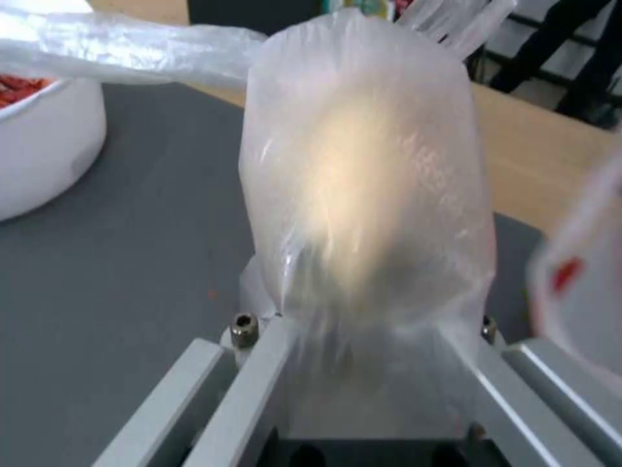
Estimate the distance that separates point (92, 224) and point (85, 384). Measure in cm. Digits only.

12.4

Estimate the distance that separates point (43, 418) and point (138, 128). Measure in cm. Digits only.

25.4

Estimate the distance that separates point (174, 259) and point (556, 169). Measure in cm. Digits only.

55.7

Under 10 cm from the camera, point (92, 224)?

no

What distance is point (186, 129) from the camera at in cm? Digits only.

39.9

